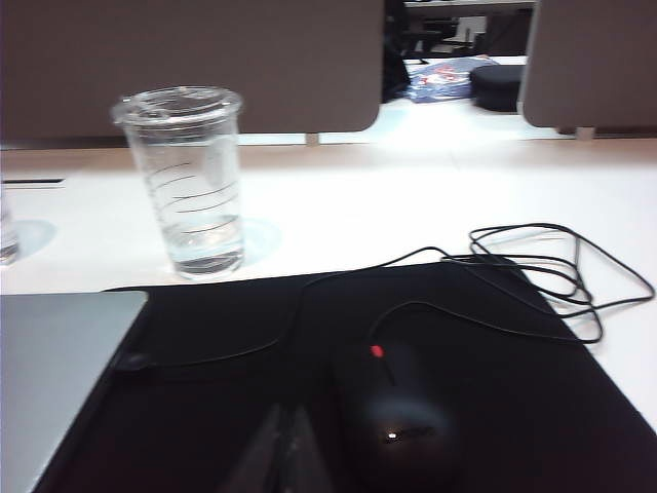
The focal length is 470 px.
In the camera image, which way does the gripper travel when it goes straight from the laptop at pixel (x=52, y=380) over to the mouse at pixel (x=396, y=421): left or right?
right
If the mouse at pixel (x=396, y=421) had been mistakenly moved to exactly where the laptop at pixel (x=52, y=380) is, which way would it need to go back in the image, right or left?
right
